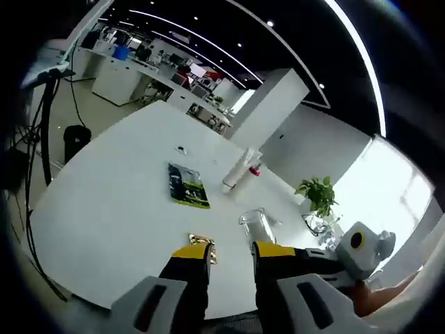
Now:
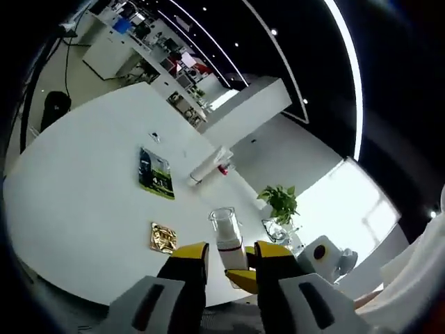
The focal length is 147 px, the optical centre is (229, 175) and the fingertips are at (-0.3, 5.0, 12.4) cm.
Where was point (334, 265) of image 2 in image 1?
[373, 251]
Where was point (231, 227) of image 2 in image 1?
[262, 229]
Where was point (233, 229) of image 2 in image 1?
[265, 231]
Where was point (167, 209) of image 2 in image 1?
[204, 219]
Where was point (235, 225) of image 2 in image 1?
[266, 226]
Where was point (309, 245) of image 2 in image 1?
[346, 234]
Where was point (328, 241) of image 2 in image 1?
[363, 227]
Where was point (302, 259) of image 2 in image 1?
[339, 250]
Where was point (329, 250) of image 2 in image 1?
[366, 236]
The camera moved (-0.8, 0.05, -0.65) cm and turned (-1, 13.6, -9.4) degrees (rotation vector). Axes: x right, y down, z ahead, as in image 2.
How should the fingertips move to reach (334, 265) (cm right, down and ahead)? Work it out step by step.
In image 1: (373, 251)
Lens distortion: too large to triangulate
Estimated depth ≈ 13.5 cm
Right of the camera ≈ 14.5 cm
Down from the camera ≈ 12.3 cm
From the fingertips = (right, down, depth) - fingertips = (14.5, 12.3, 13.5) - (-0.3, 5.0, 12.4) = (14.8, 7.3, 1.1) cm
Between the fingers? no
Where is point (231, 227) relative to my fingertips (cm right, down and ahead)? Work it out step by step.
In image 1: (262, 229)
Lens distortion: too large to triangulate
Estimated depth ≈ 14.4 cm
Right of the camera ≈ 0.2 cm
Down from the camera ≈ 5.3 cm
From the fingertips = (right, down, depth) - fingertips = (0.2, 5.3, 14.4) - (-0.3, 5.0, 12.4) = (0.5, 0.3, 2.0) cm
Between the fingers? no
